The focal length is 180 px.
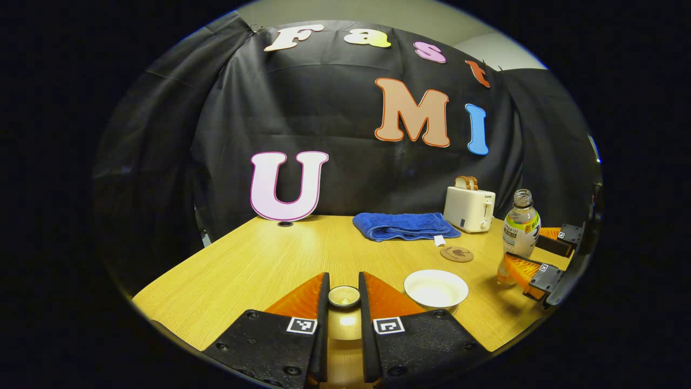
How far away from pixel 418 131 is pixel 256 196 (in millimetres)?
691

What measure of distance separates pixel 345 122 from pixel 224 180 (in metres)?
0.519

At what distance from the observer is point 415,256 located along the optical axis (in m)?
0.354

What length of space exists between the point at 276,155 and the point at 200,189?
346 millimetres

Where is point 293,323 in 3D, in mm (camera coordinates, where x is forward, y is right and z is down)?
(64, -26, 72)

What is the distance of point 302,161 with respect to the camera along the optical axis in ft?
2.061

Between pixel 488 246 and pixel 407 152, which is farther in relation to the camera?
pixel 407 152

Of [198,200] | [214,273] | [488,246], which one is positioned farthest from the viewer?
[198,200]

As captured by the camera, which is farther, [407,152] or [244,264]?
[407,152]

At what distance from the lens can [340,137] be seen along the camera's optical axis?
0.605 m

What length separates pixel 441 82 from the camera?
1.724 feet

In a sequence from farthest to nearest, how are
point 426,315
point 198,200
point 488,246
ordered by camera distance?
point 198,200
point 488,246
point 426,315

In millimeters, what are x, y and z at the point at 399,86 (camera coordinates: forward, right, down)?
(527, 222, -512)

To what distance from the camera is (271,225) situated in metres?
0.536

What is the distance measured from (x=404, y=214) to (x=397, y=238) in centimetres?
14.7

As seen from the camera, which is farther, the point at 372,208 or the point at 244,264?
the point at 372,208

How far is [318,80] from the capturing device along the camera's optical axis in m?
0.520

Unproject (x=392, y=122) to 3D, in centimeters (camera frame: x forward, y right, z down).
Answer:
(57.8, 18.3, -32.7)

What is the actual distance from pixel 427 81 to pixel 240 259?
96.3 cm

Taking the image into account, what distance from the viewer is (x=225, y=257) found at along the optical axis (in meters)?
0.281

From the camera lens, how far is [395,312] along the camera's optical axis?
0.082m

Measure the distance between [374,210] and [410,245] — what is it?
0.985ft

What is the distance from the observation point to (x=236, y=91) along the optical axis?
18.13 inches
